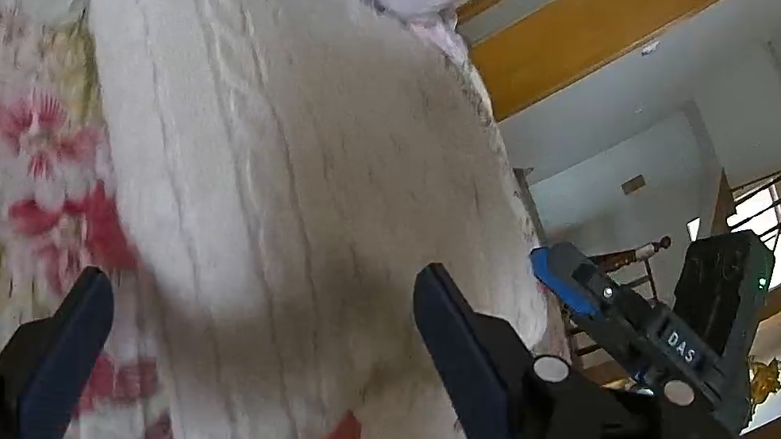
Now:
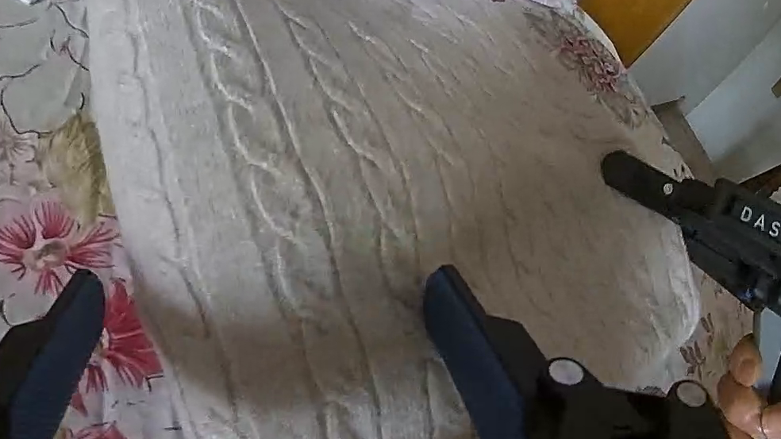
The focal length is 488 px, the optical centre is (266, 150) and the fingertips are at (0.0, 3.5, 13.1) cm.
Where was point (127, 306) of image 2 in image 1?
[106, 202]
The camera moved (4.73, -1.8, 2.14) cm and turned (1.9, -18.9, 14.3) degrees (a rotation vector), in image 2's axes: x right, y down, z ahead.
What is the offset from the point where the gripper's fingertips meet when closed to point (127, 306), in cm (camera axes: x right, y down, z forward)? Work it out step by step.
Match in image 1: (106, 202)
Lens distortion: small
Corrected for the turn = (106, 202) rotated by (-1.9, 18.9, -14.3) degrees = (289, 233)
Disparity in x = 289 − 127 = 162 px
Pixels from centre = 289 − 266 = 23 px
Depth = (focal length × move right − pixels from centre × move ahead) ÷ disparity = (488 × 4.73 − 23 × 2.14) ÷ 162 = (2308.24 − 49.22) ÷ 162 = 2259.02 ÷ 162 = 13.9 cm
Right of the camera ≈ -4.3 cm
Down from the camera ≈ 4.8 cm
From the fingertips = (right, down, depth) − fingertips = (-4.3, 4.8, 13.9) − (0.0, 3.5, 13.1) = (-4.3, 1.3, 0.8) cm
If I closed now, would that point be between the fingertips? maybe
